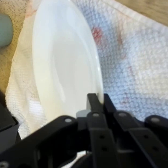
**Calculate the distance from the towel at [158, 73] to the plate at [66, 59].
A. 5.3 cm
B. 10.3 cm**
B. 10.3 cm

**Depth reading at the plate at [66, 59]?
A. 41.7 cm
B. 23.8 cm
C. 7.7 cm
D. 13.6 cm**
B. 23.8 cm

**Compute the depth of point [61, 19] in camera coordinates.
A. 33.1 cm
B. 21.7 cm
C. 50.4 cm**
B. 21.7 cm

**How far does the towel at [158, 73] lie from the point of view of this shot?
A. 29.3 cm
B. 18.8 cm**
B. 18.8 cm

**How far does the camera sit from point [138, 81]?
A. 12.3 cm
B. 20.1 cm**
B. 20.1 cm

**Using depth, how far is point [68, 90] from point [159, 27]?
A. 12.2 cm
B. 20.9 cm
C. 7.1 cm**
A. 12.2 cm

